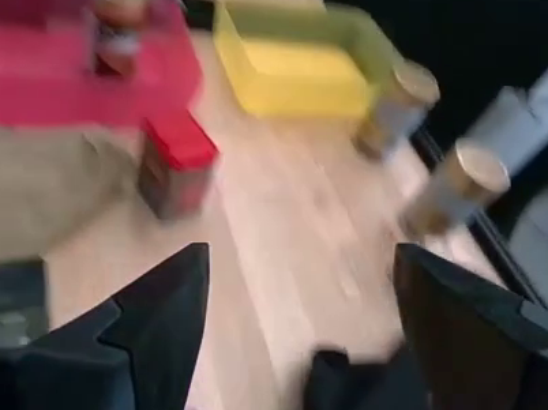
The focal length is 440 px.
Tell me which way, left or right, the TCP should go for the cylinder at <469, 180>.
right
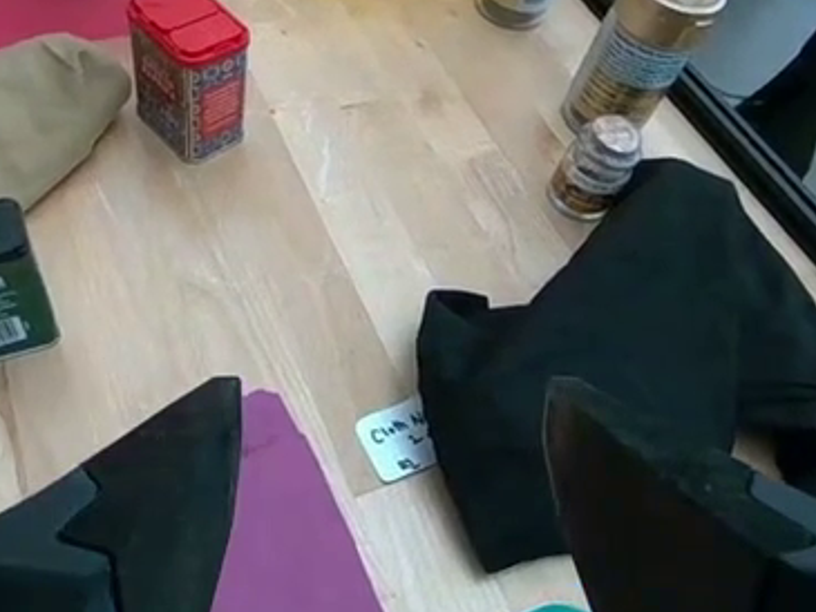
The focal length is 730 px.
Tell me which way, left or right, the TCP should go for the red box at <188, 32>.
left
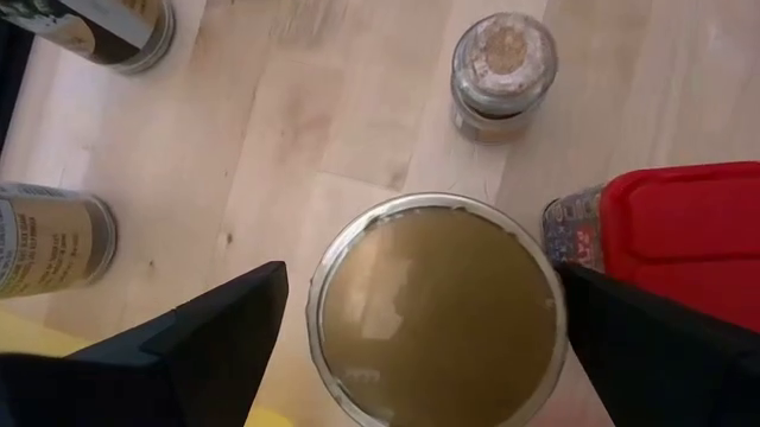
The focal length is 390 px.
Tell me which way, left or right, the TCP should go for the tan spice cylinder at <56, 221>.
left
